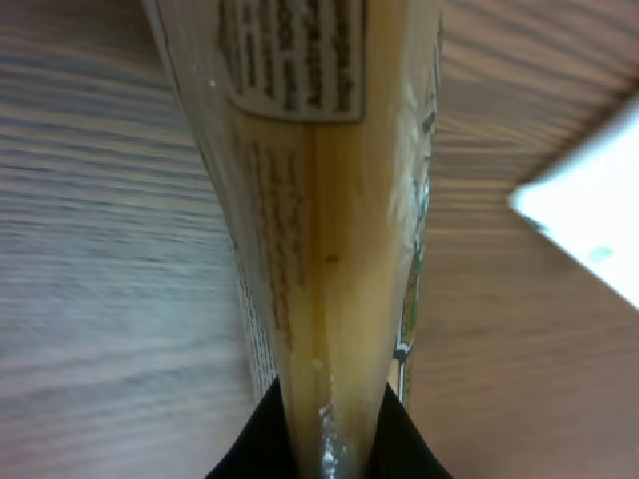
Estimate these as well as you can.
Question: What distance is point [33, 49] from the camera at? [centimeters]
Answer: Point [33, 49] is at a depth of 10.6 cm.

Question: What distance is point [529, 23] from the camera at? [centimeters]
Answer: Point [529, 23] is at a depth of 13.9 cm.

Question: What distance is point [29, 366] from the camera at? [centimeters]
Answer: Point [29, 366] is at a depth of 14.9 cm.

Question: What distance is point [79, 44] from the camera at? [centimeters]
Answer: Point [79, 44] is at a depth of 10.8 cm.

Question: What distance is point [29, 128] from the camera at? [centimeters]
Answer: Point [29, 128] is at a depth of 11.4 cm.

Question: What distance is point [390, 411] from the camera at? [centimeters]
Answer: Point [390, 411] is at a depth of 7.3 cm.

